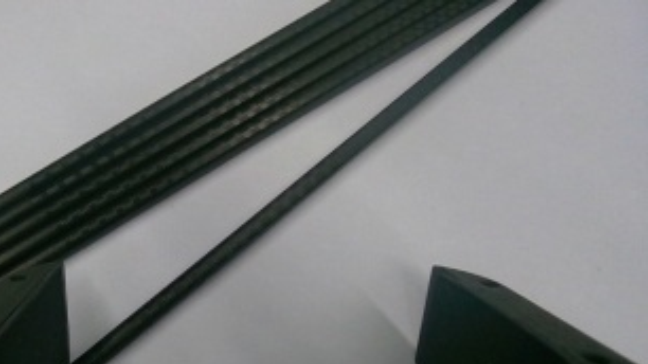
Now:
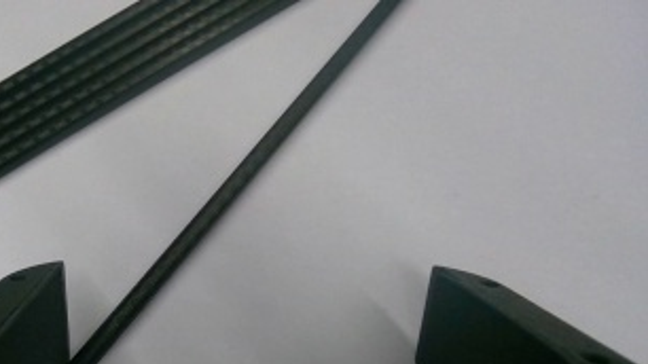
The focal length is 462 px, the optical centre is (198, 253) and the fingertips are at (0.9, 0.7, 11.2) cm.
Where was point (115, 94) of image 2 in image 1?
[188, 172]
